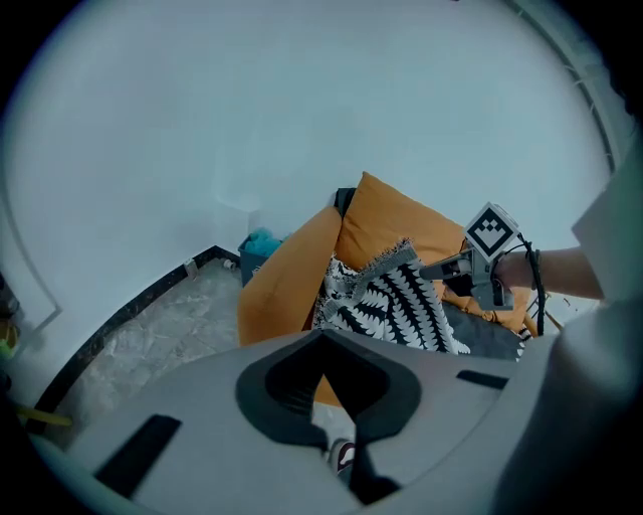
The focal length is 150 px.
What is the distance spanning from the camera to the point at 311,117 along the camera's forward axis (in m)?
0.55

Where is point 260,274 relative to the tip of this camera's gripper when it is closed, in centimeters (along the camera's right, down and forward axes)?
(-9.3, -2.8, 9.6)

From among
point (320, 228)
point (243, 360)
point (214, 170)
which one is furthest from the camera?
point (214, 170)

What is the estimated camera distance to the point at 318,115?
54.0 centimetres

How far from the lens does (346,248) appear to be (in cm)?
55.6

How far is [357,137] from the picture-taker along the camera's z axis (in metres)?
0.56

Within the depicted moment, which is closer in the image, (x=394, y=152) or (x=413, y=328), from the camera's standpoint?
(x=413, y=328)

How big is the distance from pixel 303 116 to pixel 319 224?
1.902ft

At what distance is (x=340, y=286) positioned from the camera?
1.374 feet

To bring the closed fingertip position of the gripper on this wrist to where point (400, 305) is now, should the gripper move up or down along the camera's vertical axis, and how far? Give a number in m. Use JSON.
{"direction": "down", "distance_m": 0.062}

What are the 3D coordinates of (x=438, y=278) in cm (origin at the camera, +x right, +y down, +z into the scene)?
(22.1, 4.1, 24.1)

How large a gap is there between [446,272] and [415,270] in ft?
0.23

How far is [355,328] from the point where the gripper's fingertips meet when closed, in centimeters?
24.2

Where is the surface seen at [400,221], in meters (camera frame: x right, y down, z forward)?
(0.288, -0.124, 0.504)

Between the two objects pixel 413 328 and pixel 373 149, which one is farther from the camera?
pixel 373 149

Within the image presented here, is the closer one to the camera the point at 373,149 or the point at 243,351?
the point at 243,351

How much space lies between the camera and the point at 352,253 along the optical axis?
1.796ft

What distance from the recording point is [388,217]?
1.676 feet

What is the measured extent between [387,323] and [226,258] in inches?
37.81

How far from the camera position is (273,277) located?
196 mm

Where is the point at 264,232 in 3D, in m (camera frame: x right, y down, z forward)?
(-0.287, -0.120, 0.744)

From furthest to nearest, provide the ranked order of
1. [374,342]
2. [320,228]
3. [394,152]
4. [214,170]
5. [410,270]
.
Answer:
[214,170] > [394,152] > [320,228] > [410,270] > [374,342]

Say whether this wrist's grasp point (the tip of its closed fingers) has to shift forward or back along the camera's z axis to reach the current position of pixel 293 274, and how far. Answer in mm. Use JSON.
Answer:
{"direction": "forward", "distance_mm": 104}

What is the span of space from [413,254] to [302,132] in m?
0.71

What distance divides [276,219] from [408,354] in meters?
0.83

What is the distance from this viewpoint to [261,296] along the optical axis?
16.8 centimetres

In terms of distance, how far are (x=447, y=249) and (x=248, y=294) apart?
2.217ft
